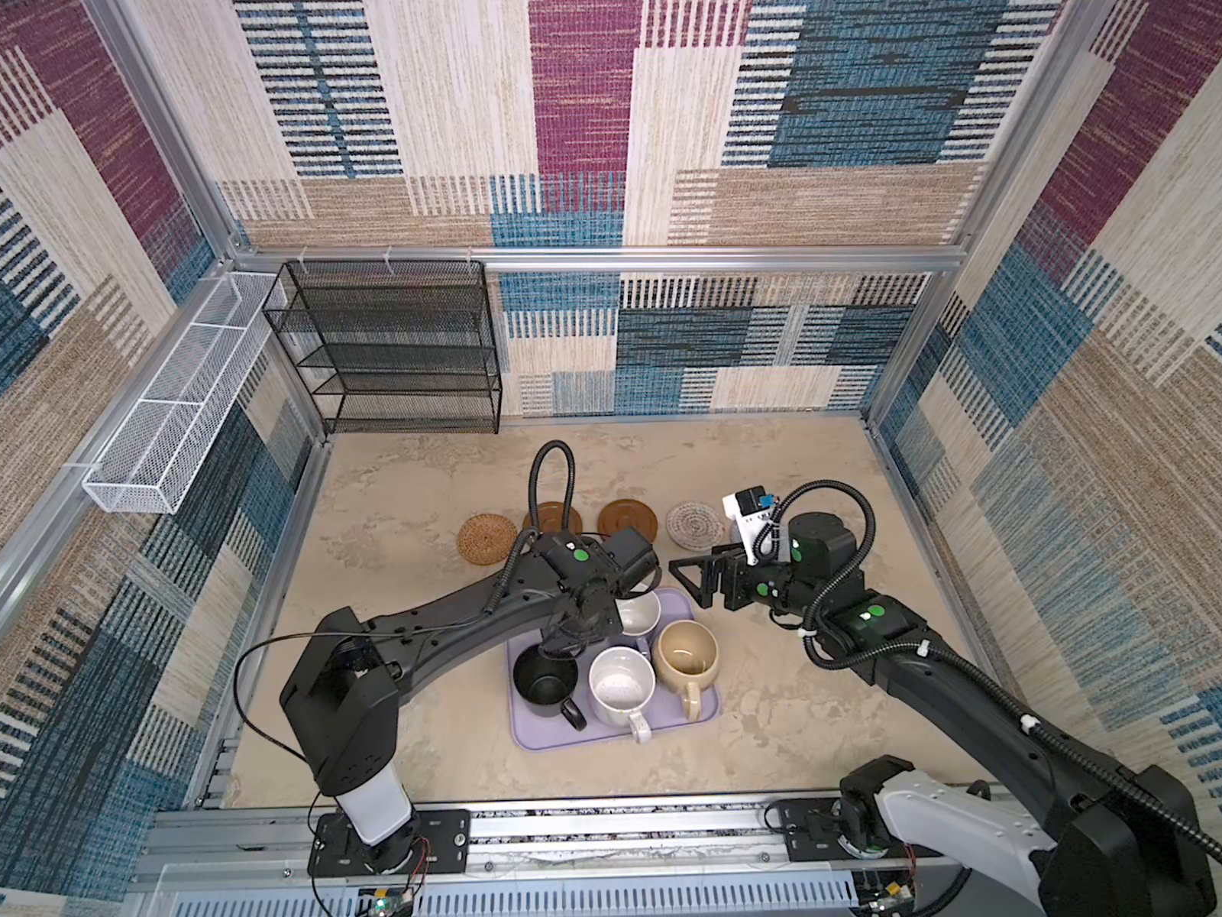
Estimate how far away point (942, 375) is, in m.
1.04
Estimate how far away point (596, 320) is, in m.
1.09
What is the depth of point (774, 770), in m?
0.80
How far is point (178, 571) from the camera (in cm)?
82.8
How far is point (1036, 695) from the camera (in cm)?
84.5
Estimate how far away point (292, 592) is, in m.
1.00
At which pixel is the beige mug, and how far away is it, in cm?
(686, 652), 89.3 cm
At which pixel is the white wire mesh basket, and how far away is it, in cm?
(163, 439), 73.8 cm
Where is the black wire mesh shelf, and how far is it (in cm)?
(374, 342), 111.1 cm
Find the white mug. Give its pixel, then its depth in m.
(622, 680), 0.866 m
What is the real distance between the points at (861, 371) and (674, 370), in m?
0.38
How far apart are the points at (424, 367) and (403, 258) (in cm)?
26.4
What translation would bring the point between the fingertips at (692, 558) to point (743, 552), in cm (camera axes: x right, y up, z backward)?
4.5, 2.0, 9.0
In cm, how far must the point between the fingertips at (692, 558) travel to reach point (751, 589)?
11.2
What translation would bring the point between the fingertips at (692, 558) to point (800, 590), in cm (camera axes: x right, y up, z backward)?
9.5, -1.5, 14.1
